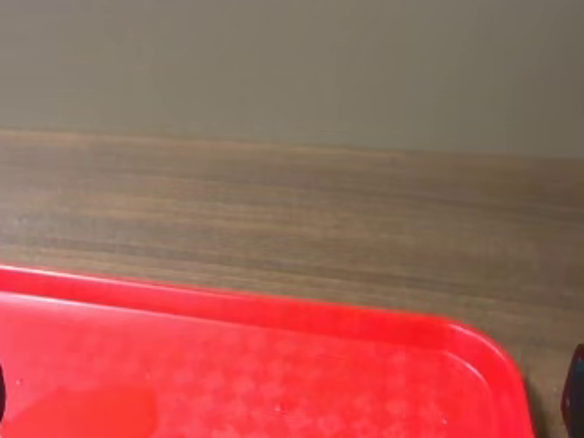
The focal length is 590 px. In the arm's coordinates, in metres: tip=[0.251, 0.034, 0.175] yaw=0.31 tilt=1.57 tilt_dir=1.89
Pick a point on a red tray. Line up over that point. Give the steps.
Red tray: pixel (178, 384)
Where the gripper would land: below the image
Offset right in the image ≈ -0.066 m
Offset up in the image ≈ 0.175 m
Image right, in the arm's axes = (cos(yaw), sin(yaw)) = (cos(0.31), sin(0.31)) = (0.952, 0.305)
Image up, in the arm's axes = (-sin(yaw), cos(yaw)) = (-0.305, 0.952)
Move = offset right * image right + offset up * image up = -0.066 * (0.952, 0.305) + 0.175 * (-0.305, 0.952) = (-0.116, 0.146) m
New position = tip + move = (0.251, 0.034) + (-0.116, 0.146) = (0.135, 0.180) m
Length of the move = sqrt((-0.116)^2 + 0.146^2) = 0.186 m
Lined up already (within 0.02 m)? 0.186 >= 0.02, so no
